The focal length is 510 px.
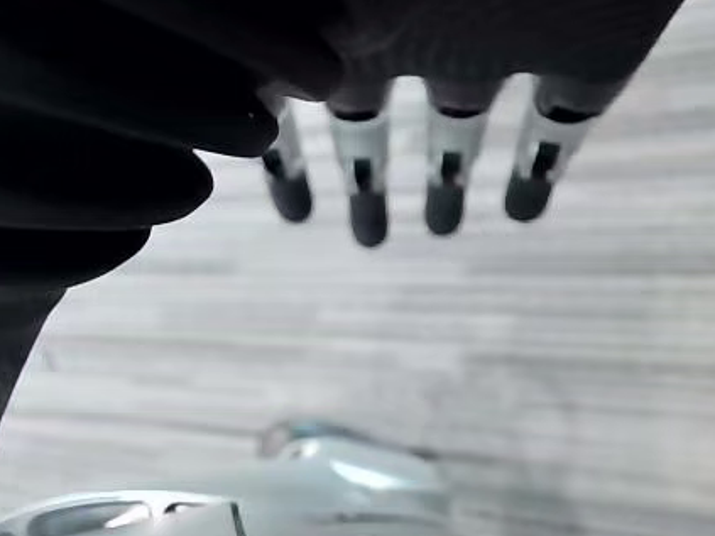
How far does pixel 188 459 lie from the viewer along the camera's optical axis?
67.6 cm

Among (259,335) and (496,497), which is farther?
(259,335)

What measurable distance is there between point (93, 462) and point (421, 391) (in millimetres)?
475

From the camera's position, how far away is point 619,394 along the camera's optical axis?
49.7 cm

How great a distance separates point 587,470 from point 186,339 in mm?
534

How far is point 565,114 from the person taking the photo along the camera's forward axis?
127 millimetres

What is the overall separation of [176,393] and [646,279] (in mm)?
604

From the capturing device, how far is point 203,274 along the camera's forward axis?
75.0cm

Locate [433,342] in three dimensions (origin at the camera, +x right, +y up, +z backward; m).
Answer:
(0.091, -0.088, -0.590)

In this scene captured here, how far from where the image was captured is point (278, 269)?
70.4 centimetres

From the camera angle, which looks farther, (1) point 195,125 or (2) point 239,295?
(2) point 239,295

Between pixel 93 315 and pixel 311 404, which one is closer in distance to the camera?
pixel 311 404

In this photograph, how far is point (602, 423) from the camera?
1.631 ft

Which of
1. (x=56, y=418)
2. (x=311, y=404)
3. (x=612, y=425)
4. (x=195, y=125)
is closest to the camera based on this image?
(x=195, y=125)

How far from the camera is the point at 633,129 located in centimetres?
56.4

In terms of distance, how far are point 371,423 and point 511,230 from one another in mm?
281

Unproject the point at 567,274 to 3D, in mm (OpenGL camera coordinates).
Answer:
(235, -8, -550)

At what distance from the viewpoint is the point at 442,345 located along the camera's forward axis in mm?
585

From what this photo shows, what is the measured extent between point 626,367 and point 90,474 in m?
0.701

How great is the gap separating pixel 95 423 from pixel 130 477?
10.1 centimetres

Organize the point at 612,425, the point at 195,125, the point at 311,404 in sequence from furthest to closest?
1. the point at 311,404
2. the point at 612,425
3. the point at 195,125

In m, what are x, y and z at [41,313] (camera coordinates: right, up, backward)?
(-0.067, -0.010, -0.117)

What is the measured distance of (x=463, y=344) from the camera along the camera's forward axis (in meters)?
0.576
